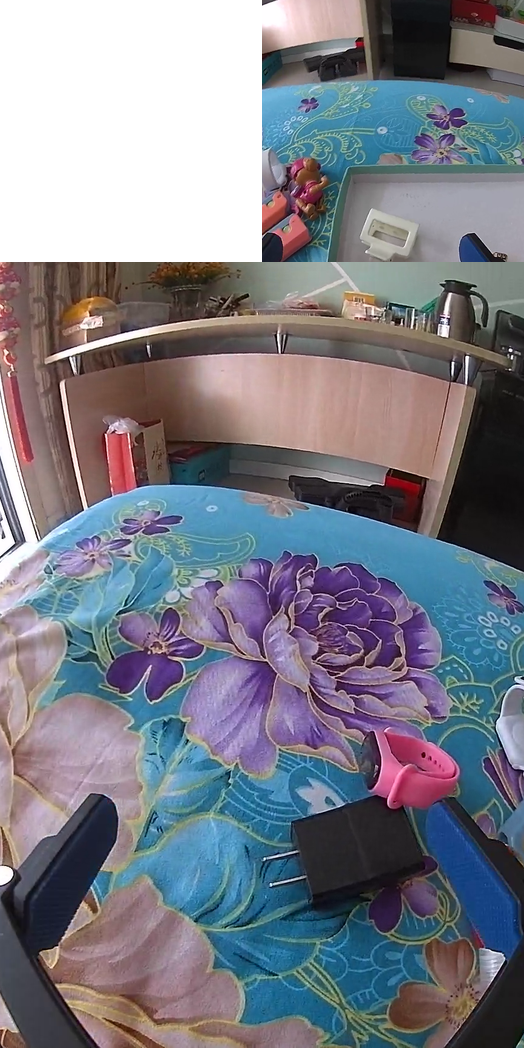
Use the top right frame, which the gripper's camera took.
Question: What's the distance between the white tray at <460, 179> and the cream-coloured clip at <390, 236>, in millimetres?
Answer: around 115mm

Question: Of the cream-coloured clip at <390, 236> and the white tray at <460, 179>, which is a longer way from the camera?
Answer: the white tray

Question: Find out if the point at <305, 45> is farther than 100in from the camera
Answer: no

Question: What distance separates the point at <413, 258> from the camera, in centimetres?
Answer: around 18.4cm

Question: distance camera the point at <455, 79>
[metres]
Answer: around 1.334m

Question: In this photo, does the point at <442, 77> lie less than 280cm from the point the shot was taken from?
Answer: yes

